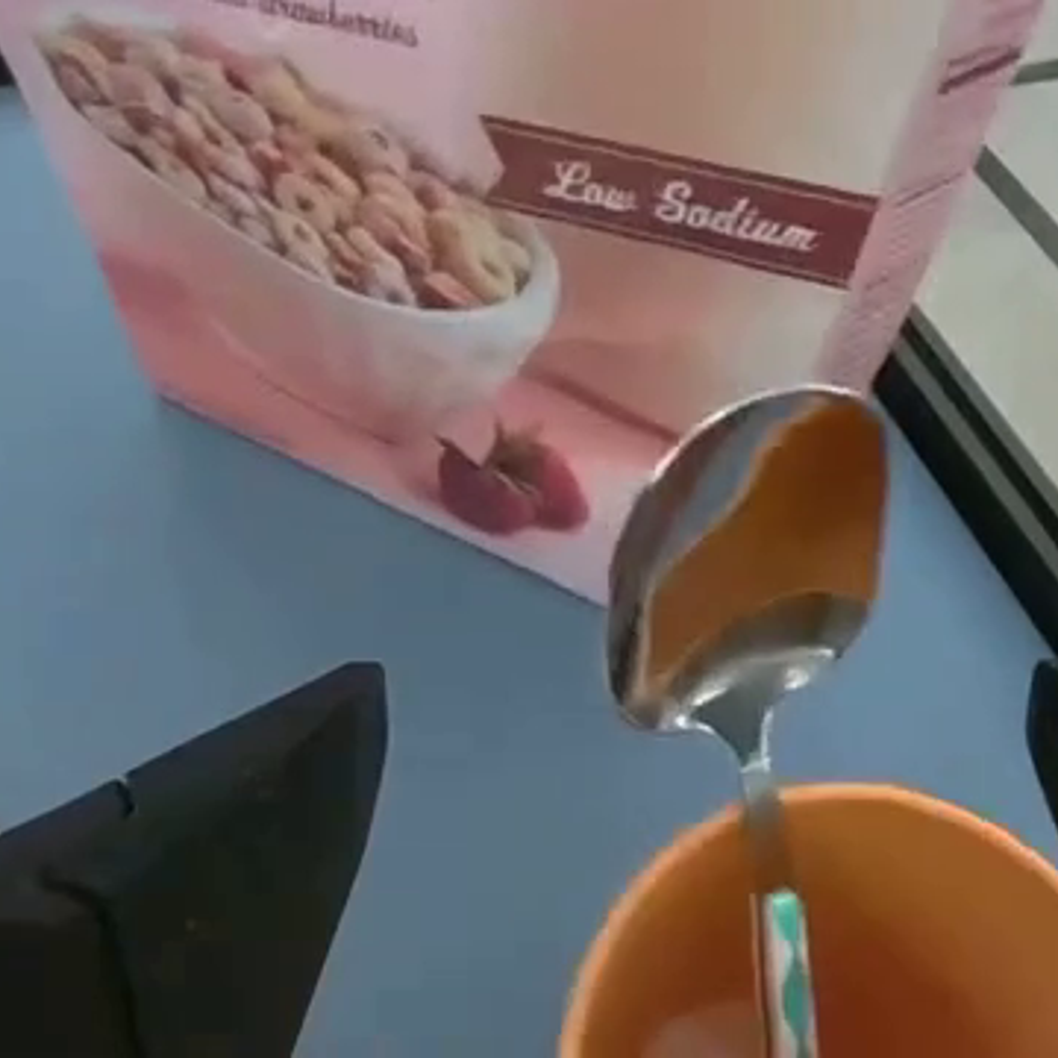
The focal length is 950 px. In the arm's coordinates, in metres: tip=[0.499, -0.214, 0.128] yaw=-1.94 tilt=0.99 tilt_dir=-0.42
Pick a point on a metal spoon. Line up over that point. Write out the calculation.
Metal spoon: at (753, 559)
Going straight down, the gripper lands at: (698, 694)
Gap right in the picture ≈ 0.004 m
Gap up in the picture ≈ 0.007 m
Picture right, in the arm's axes = (cos(yaw), sin(yaw)) = (cos(-1.94), sin(-1.94)) = (-0.361, -0.933)
Picture up, in the arm's axes = (-sin(yaw), cos(yaw)) = (0.933, -0.361)
Move = gap right × picture right + gap up × picture up = 0.004 × (-0.361, -0.933) + 0.007 × (0.933, -0.361) = (0.005, -0.006) m
New position = tip + move = (0.499, -0.214) + (0.005, -0.006) = (0.504, -0.220) m
Distance to move = √(0.005² + (-0.006)²) = 0.008 m
Lined up before moving (within 0.02 m)? 0.008 < 0.02, so yes
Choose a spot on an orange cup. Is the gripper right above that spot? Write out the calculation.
Orange cup: at (847, 938)
Going straight down, the gripper lands at: (698, 694)
Gap right in the picture ≈ 0.033 m
Gap up in the picture ≈ -0.013 m
Picture right, in the arm's axes = (cos(yaw), sin(yaw)) = (cos(-1.94), sin(-1.94)) = (-0.361, -0.933)
Picture up, in the arm's axes = (-sin(yaw), cos(yaw)) = (0.933, -0.361)
Move = gap right × picture right + gap up × picture up = 0.033 × (-0.361, -0.933) + (-0.013) × (0.933, -0.361) = (-0.024, -0.026) m
New position = tip + move = (0.499, -0.214) + (-0.024, -0.026) = (0.475, -0.240) m
Distance to move = √((-0.024)² + (-0.026)²) = 0.035 m
Lined up (within 0.02 m)? 0.035 ≥ 0.02, so no
